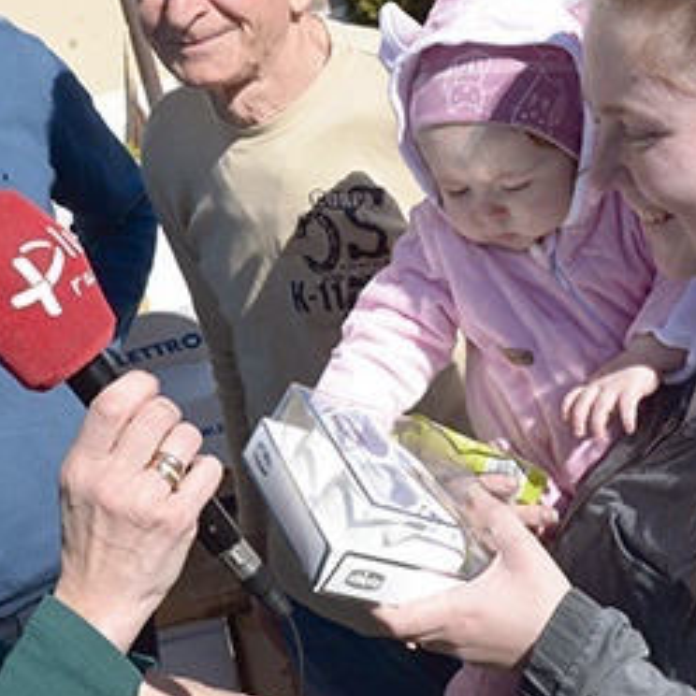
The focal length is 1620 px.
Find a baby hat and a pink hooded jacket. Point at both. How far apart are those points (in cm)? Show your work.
Baby hat: pixel (498, 46), depth ≈ 111.8 cm
Pink hooded jacket: pixel (509, 287), depth ≈ 115.1 cm
Difference across the image ≈ 16.8 cm
Depth difference = 115.1 - 111.8 = 3.3 cm
Total distance = √(difference across the image² + depth difference²) = √(16.8² + 3.3²) = 17.1 cm
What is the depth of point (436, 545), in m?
0.869
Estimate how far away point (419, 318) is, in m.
1.190
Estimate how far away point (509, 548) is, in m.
0.900
